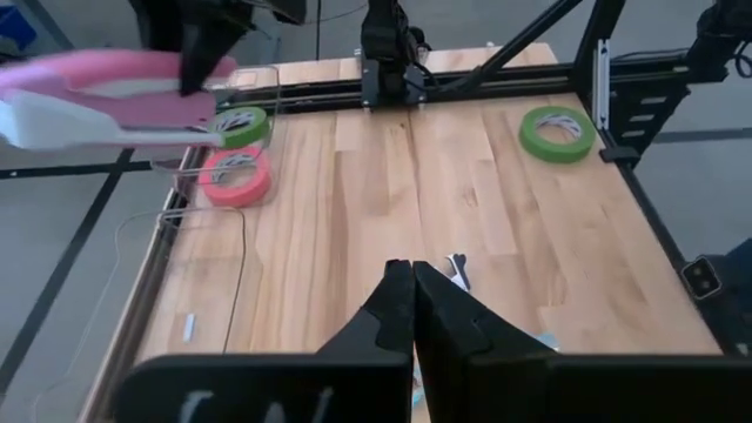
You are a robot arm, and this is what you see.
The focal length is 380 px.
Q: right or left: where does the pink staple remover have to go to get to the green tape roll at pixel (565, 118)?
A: Right
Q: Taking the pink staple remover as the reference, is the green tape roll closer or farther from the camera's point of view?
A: Farther
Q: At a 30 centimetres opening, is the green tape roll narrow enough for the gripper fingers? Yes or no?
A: Yes
